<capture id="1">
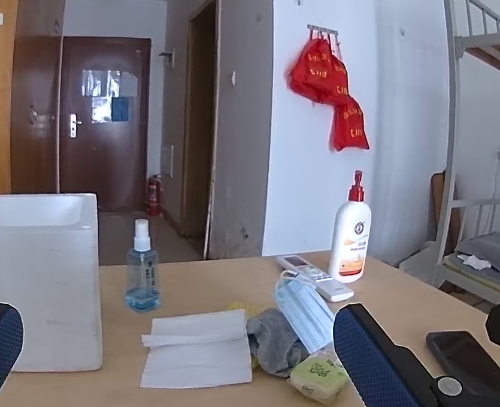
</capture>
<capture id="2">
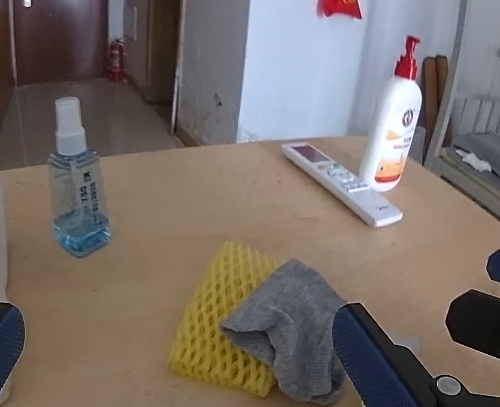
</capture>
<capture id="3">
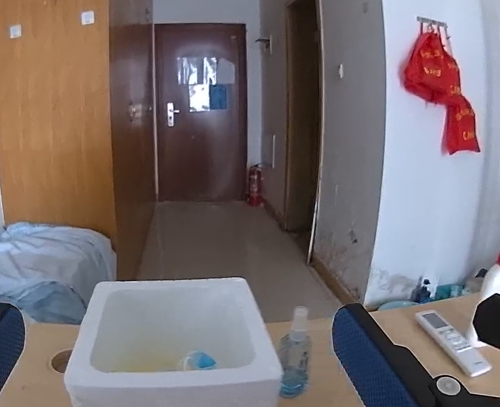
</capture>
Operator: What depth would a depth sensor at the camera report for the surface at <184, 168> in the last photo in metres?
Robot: 4.10 m
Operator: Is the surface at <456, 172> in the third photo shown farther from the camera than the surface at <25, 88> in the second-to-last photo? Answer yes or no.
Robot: no
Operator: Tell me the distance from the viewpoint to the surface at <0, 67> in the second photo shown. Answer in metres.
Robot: 2.25 m
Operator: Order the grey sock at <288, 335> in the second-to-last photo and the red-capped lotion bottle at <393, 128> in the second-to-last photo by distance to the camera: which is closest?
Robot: the grey sock
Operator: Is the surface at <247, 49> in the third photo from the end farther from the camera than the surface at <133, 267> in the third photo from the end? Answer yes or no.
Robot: yes
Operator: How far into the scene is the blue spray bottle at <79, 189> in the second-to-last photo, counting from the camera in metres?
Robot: 0.25 m
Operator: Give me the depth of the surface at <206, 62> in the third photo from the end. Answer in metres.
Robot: 2.99 m
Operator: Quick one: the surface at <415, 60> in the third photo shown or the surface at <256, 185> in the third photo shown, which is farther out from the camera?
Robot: the surface at <256, 185> in the third photo shown
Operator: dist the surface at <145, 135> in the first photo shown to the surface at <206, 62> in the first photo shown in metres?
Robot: 1.42 m
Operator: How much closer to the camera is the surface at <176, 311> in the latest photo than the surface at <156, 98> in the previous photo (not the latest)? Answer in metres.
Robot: 2.52 m
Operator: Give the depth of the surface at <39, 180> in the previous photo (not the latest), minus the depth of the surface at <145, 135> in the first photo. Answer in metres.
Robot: -3.69 m
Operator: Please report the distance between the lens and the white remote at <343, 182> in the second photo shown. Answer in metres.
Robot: 0.42 m
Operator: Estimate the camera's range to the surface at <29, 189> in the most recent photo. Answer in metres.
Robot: 1.51 m
